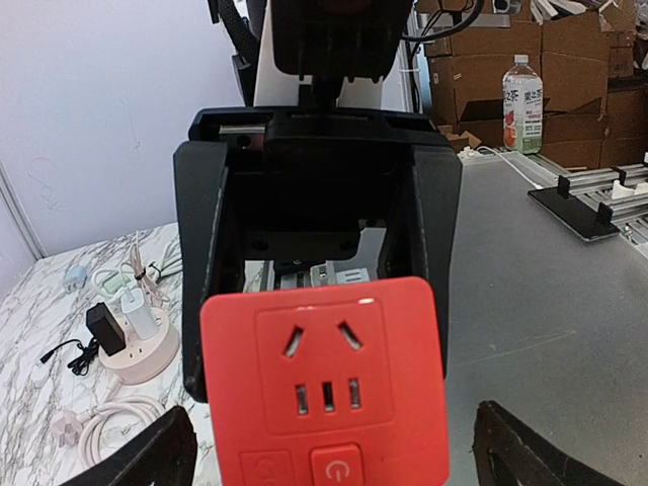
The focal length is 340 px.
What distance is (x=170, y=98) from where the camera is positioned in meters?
0.583

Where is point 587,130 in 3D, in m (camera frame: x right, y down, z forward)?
(1.789, -0.834, 1.815)

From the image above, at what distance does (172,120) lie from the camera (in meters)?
0.607

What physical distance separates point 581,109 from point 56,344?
8.947ft

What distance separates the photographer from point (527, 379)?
0.247 meters

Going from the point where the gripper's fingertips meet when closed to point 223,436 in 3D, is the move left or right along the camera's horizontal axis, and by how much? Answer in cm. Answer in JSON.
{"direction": "left", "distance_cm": 2.7}

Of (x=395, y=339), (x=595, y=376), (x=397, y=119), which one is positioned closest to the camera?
(x=395, y=339)

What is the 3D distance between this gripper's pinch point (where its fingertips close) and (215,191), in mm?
80

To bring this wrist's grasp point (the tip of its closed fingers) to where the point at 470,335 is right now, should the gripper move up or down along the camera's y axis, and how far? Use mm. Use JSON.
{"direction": "down", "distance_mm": 29}

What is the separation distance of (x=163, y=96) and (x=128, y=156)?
0.157 meters

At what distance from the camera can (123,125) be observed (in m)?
0.597

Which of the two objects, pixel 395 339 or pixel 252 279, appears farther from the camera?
pixel 252 279

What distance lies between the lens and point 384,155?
0.119 metres

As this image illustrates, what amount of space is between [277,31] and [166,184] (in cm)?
69.1

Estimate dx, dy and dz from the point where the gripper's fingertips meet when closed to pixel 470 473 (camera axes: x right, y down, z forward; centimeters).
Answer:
(9.9, 10.6, 10.2)

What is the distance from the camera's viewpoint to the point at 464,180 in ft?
1.917

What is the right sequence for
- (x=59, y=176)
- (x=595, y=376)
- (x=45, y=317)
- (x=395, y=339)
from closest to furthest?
(x=395, y=339)
(x=595, y=376)
(x=45, y=317)
(x=59, y=176)

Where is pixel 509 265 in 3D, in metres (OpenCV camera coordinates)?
(0.216, 0.019, 0.374)

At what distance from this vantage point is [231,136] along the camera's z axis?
0.398 feet

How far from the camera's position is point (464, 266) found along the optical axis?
389mm

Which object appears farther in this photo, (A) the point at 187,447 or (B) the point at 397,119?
(B) the point at 397,119

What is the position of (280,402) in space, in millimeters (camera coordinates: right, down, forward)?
(-12, 36, 75)

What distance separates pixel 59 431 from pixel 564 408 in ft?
1.537

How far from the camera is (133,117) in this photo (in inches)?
23.34

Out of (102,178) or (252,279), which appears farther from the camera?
(102,178)

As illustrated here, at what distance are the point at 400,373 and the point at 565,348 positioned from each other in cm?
27.7

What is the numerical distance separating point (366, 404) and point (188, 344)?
1.94 inches
